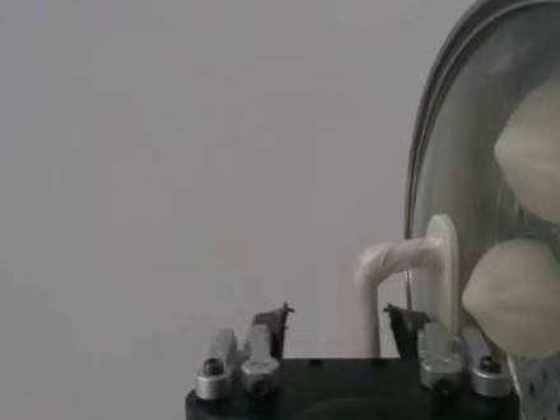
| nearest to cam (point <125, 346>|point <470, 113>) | Point <470, 113> |
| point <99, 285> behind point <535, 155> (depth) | 33.4 cm |
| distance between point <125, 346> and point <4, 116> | 30.5 cm |
